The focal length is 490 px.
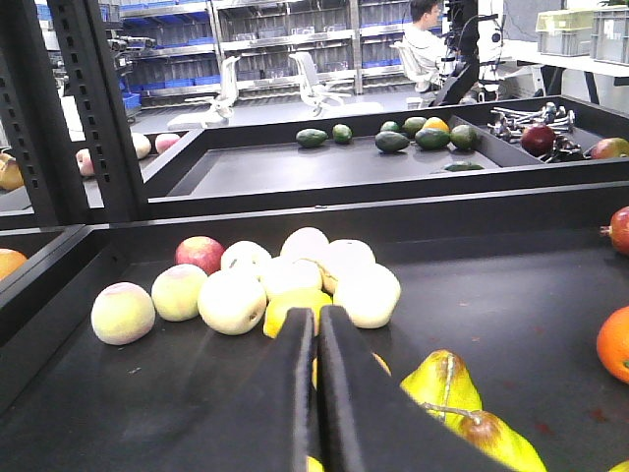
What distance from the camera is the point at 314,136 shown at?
4.931ft

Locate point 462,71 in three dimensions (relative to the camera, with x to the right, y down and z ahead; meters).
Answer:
(0.734, -0.732, 2.373)

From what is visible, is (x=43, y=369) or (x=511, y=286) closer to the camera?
(x=43, y=369)

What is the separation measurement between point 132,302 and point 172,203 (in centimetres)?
33.9

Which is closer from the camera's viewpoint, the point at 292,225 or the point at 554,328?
the point at 554,328

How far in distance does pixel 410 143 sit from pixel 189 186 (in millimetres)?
664

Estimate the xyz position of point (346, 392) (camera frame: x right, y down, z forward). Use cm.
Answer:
(0.6, 2.8, 7.9)

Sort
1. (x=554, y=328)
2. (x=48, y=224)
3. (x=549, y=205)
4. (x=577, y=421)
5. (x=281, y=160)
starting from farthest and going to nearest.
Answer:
(x=281, y=160) → (x=48, y=224) → (x=549, y=205) → (x=554, y=328) → (x=577, y=421)

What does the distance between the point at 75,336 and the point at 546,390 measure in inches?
22.86

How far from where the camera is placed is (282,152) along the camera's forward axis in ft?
4.90

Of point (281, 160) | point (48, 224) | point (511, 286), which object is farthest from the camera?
point (281, 160)

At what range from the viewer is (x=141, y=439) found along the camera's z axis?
482 mm

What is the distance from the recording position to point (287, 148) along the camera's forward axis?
60.71 inches

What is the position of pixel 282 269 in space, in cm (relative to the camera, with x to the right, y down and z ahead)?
(-3.9, 6.5, 65.0)

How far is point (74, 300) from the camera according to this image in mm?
726

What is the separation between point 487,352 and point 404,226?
1.039ft

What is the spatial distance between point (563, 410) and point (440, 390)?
0.482ft

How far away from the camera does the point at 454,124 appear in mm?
1496

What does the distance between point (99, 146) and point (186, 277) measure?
0.32 m

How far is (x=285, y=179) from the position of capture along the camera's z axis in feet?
4.02

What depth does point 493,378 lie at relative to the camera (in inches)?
20.03

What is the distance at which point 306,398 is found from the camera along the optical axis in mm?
79

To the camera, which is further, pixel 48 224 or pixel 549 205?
pixel 48 224
